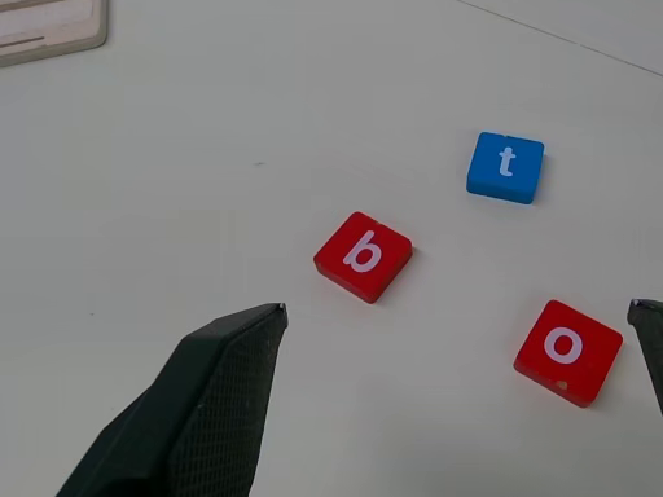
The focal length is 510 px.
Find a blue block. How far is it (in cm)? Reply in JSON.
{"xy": [505, 171], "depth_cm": 22.5}
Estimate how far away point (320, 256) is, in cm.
21.1
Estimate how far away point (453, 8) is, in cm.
30.6
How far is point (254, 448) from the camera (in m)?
0.084
